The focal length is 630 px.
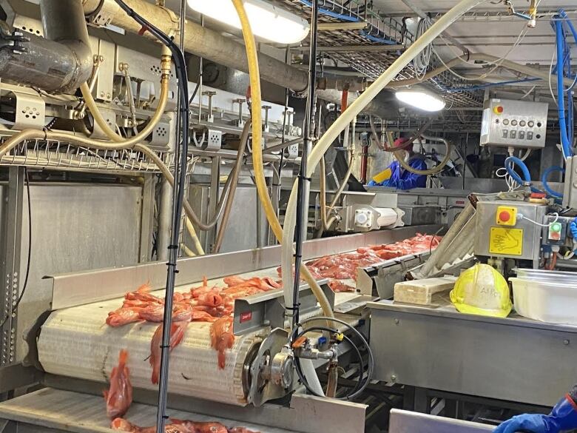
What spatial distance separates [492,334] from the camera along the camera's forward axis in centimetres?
271

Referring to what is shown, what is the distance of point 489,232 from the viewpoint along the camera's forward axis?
295 cm

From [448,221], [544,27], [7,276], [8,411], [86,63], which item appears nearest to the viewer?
[8,411]

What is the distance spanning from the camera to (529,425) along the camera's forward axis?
159 cm

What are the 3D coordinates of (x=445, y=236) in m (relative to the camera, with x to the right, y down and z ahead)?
(0.83, 0.11, 3.32)

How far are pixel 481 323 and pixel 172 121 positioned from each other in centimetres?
221

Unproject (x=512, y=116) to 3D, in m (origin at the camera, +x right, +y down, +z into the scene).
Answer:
(1.82, -0.81, 5.13)

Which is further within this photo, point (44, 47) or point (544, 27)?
point (544, 27)

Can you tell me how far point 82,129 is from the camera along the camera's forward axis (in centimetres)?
328

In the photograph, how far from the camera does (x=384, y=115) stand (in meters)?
6.50

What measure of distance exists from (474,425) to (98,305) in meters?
1.54

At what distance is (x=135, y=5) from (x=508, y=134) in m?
3.29

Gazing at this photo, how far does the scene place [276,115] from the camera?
5.18m

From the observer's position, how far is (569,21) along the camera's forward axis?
3.93 m

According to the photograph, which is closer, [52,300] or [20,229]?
[52,300]

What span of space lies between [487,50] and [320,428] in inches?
165

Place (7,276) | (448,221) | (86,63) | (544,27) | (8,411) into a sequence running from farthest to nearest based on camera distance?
(448,221)
(544,27)
(7,276)
(86,63)
(8,411)

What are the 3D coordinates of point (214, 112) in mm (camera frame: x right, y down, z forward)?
(-520, -737, 4457)

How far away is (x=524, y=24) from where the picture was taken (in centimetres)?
450

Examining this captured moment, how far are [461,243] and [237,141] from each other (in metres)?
2.32

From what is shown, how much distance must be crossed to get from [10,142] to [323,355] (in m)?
1.62

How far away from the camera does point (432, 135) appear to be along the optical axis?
978cm

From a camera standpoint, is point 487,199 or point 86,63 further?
point 487,199
